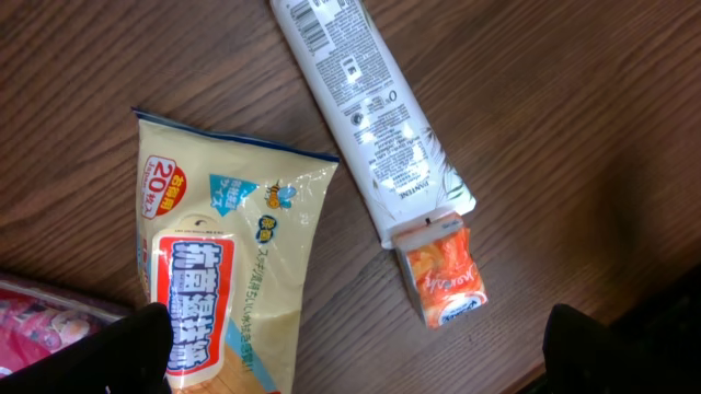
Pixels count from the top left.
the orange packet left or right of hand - Right
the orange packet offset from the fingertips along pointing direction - 128 mm
